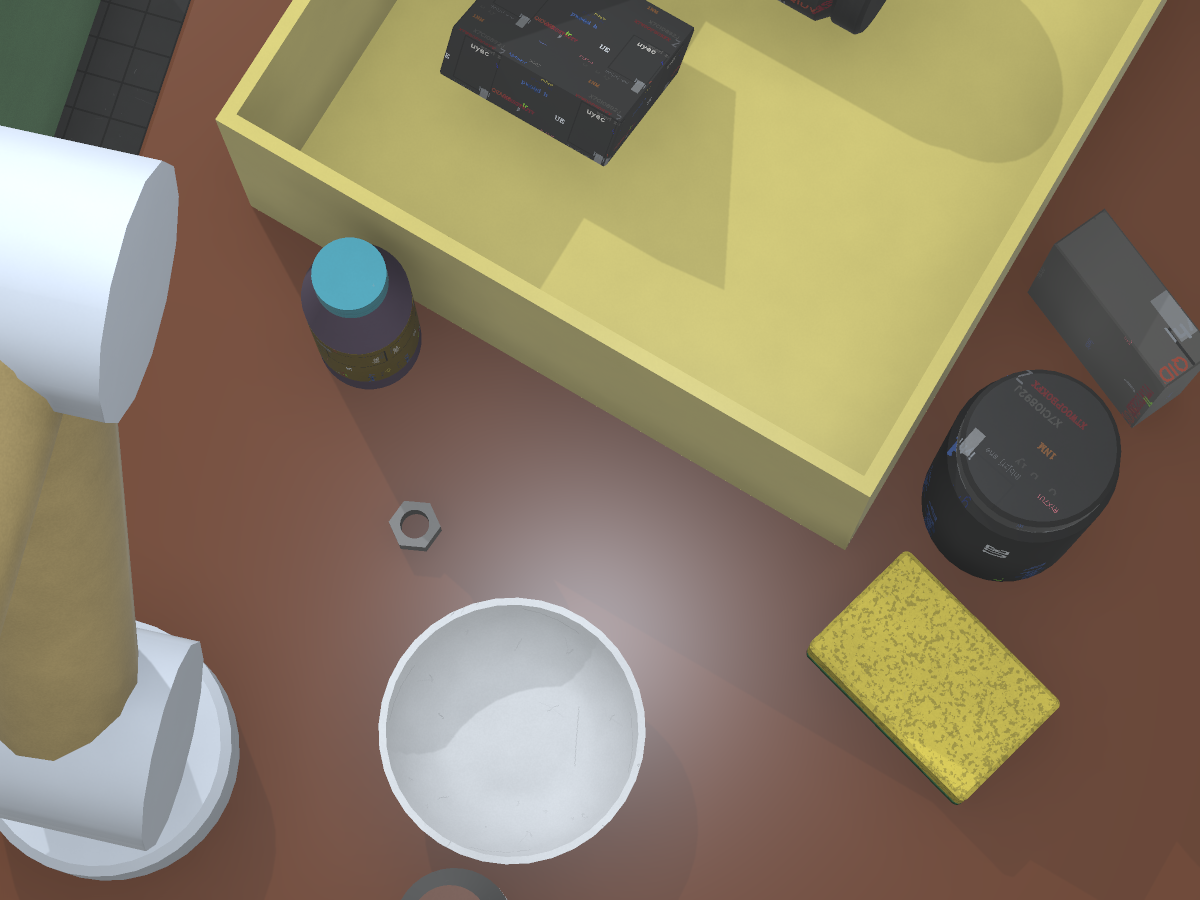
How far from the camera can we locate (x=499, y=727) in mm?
1231

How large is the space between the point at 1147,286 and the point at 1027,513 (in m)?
0.125

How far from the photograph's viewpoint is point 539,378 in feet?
4.153

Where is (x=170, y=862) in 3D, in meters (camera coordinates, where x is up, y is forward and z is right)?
(-0.171, 1.214, -0.178)

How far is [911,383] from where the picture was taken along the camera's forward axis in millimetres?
1262

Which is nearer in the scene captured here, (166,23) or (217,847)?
(217,847)

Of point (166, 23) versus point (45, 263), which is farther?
point (166, 23)

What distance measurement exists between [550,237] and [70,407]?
0.440 metres

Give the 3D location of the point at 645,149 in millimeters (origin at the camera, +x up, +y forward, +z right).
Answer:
(132, 1284, 20)

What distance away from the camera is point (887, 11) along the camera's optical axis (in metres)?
1.297

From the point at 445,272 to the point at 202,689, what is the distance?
199 mm

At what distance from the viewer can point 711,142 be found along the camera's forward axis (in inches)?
50.56

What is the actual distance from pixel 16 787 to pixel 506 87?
367 mm

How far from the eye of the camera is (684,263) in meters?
1.273

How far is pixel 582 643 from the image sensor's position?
122.1 centimetres

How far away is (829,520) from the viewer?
1.213 metres

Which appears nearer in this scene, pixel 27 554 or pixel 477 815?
pixel 27 554
